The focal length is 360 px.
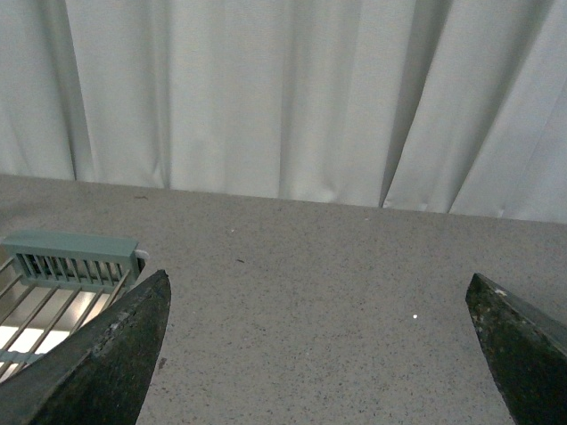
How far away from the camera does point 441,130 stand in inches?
22.80

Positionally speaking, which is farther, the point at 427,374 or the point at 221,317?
the point at 221,317

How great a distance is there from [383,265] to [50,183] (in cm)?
61.5

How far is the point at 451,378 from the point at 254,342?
0.22 meters

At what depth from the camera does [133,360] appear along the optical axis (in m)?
0.08

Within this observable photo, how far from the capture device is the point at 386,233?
0.59 metres

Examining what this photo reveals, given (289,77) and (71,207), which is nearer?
(289,77)

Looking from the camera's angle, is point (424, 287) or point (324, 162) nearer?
point (424, 287)

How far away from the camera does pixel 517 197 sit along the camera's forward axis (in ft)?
2.10

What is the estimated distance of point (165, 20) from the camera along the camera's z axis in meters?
0.52

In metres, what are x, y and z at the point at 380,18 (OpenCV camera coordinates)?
(0.133, -0.268, 0.491)

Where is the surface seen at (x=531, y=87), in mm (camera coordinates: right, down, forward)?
(366, -184, 523)

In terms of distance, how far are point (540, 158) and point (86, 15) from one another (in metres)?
0.74

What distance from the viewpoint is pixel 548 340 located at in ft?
0.24

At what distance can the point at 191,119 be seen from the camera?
596 mm

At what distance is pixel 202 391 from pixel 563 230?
2.223 feet

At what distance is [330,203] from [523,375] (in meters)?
0.59

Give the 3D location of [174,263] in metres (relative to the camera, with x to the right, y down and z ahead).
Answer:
(-0.155, 0.072, 0.504)

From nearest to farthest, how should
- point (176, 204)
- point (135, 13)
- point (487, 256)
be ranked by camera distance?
point (135, 13)
point (487, 256)
point (176, 204)

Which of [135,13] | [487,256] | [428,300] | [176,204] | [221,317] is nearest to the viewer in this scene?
[221,317]

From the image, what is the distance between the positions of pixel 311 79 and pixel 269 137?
11.4 cm

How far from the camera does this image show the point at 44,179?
670mm

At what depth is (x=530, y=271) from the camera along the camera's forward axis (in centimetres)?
54.0
